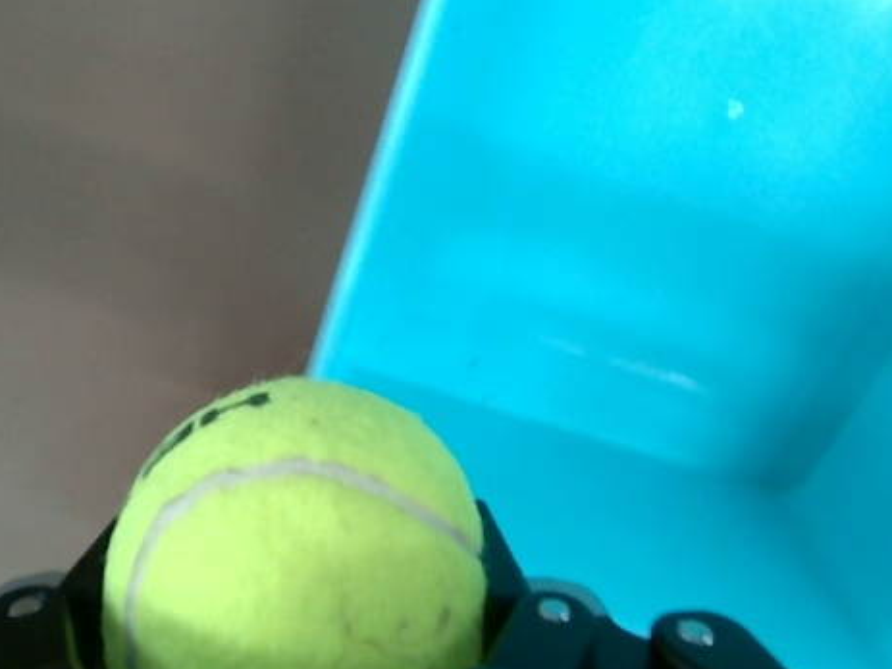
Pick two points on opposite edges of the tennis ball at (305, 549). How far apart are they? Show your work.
Real span ≈ 5.9 cm
Endpoints: (108, 549), (480, 549)
Span in the image = 480 - 108 = 372 px
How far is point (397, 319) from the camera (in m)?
0.318
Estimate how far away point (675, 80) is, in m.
0.271
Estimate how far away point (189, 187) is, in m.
0.301
